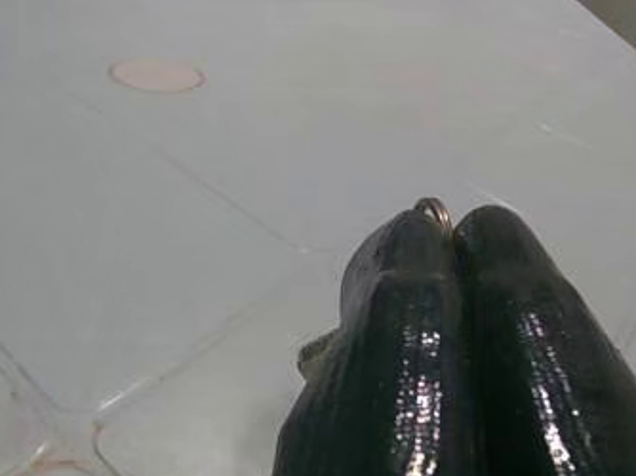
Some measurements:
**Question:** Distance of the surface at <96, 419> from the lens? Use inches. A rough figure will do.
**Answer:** 8 inches

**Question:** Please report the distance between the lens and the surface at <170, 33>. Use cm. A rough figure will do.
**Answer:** 48 centimetres

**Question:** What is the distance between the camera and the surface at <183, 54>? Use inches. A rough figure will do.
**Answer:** 18 inches

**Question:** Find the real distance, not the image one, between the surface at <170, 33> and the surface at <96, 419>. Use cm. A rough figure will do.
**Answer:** 32 centimetres

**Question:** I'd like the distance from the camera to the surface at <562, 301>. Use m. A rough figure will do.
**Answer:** 0.07 metres

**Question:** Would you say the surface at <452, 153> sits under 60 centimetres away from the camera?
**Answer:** Yes

